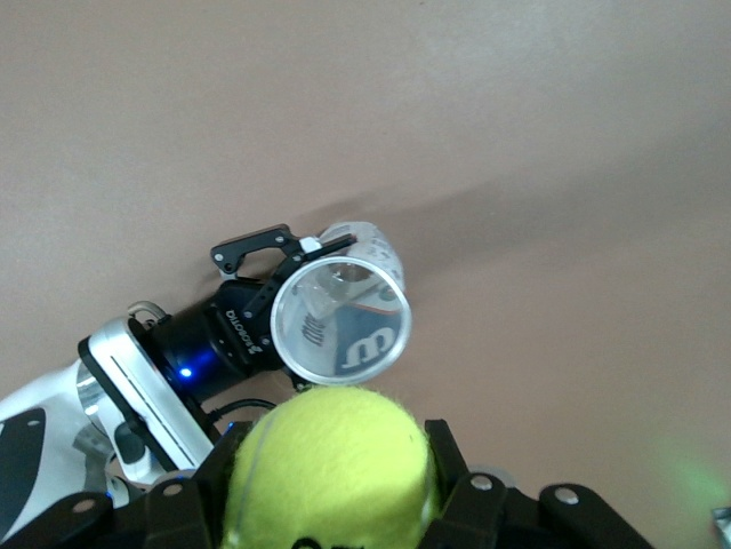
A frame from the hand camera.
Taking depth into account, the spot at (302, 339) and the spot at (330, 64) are 10.1 in apart.
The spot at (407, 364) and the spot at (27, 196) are 16.4 in apart.
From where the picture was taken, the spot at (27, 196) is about 16.7 in away.
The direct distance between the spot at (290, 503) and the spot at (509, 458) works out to 19.0 in.
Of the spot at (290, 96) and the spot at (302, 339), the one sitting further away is the spot at (290, 96).
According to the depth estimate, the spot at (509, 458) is 20.5 in from the camera.
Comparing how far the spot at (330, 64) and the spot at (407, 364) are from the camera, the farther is the spot at (407, 364).
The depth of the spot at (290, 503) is 4.2 in.
